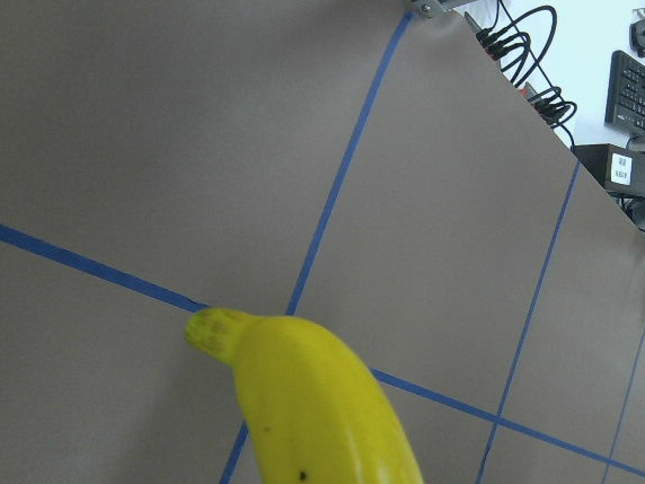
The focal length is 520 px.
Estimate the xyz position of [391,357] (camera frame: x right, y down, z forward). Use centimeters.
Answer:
(7.8, 12.9, 58.7)

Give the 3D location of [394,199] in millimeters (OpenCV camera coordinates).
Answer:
(77, -46, 564)

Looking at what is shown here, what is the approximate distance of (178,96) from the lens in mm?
396

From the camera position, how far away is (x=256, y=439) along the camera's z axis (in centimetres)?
13.8

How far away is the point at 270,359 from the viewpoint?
0.487 feet

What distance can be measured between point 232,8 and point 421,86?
23.4cm

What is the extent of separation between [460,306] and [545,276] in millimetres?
185

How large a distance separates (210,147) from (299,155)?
0.093 metres

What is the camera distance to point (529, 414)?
766 mm

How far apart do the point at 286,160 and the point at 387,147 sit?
130 millimetres

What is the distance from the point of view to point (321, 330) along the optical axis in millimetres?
156

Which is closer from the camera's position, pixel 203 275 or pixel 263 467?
pixel 263 467

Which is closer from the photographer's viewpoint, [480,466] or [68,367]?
[68,367]

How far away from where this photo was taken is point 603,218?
838 millimetres

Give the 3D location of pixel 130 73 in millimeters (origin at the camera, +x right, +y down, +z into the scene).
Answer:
(-136, -119, 369)

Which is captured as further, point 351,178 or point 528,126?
point 528,126

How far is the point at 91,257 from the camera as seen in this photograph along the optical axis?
1.180 ft

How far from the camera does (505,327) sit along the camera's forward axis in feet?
2.351

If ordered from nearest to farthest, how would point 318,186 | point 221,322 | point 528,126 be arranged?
1. point 221,322
2. point 318,186
3. point 528,126

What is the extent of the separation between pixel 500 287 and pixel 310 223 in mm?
330

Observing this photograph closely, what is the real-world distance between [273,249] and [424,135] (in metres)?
0.231

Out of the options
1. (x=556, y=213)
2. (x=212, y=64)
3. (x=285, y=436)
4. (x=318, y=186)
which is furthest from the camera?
(x=556, y=213)

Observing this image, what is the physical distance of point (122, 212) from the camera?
0.373 metres
